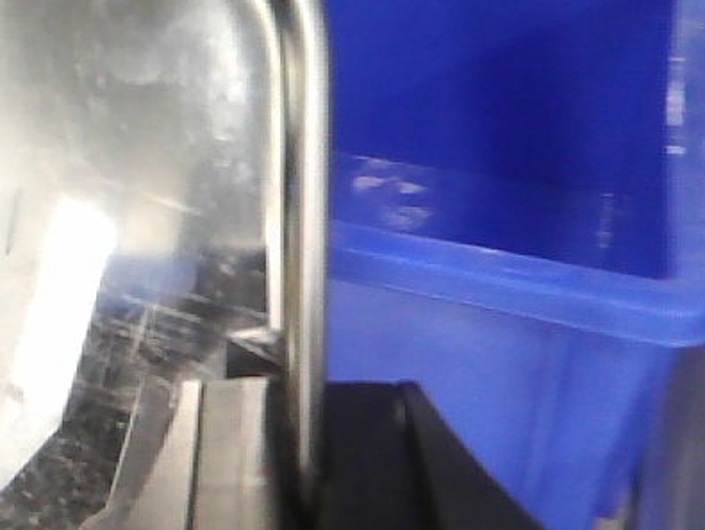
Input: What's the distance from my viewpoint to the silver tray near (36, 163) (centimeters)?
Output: 17.5 centimeters
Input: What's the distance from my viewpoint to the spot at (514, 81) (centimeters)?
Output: 62.2 centimeters
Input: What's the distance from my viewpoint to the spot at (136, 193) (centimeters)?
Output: 16.6 centimeters
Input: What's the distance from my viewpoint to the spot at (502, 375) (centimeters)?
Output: 34.1 centimeters
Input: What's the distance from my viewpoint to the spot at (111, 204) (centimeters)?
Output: 16.8 centimeters
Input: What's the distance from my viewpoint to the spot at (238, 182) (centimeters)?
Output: 15.6 centimeters
